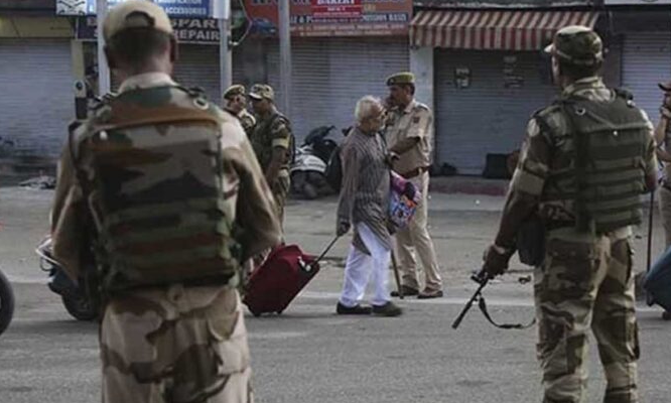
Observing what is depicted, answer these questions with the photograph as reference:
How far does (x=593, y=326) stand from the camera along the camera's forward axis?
5868 millimetres

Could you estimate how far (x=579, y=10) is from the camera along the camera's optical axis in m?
21.1

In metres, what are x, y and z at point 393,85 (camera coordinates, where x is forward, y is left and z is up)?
(11.93, -0.47, 0.95)

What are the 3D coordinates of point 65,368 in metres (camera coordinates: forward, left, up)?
(9.02, 1.65, -1.02)

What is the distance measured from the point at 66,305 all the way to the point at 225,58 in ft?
35.5

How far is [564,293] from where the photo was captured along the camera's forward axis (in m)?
5.61

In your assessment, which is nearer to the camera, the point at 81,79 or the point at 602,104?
the point at 602,104

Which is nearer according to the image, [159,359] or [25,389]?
[159,359]

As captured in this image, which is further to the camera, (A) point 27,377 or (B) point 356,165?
(B) point 356,165

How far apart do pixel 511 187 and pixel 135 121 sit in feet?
6.62

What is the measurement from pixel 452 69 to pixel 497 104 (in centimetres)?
90

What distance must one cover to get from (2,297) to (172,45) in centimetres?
632

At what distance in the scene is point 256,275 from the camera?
37.0ft

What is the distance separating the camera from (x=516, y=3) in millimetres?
21626

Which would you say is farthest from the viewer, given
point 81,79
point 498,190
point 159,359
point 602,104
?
point 81,79

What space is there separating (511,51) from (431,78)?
1.33 meters

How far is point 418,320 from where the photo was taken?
1096 cm

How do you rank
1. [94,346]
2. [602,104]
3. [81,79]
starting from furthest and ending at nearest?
1. [81,79]
2. [94,346]
3. [602,104]

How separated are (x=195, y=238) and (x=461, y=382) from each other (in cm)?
438

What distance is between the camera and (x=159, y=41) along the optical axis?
4046mm

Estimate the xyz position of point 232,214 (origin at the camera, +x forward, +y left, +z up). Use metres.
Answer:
(4.09, 0.29, -0.04)

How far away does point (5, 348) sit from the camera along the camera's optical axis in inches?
393

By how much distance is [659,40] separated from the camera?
2077cm
